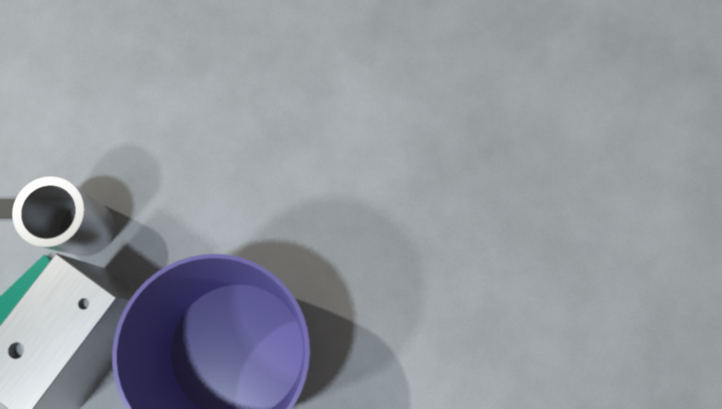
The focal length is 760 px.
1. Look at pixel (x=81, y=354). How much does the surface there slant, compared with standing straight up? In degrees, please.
0°
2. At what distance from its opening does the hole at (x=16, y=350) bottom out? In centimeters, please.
0.6 cm
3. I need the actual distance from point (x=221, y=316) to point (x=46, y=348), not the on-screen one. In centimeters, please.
8.6 cm
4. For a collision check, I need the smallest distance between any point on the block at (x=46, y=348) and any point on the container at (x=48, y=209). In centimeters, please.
0.7 cm
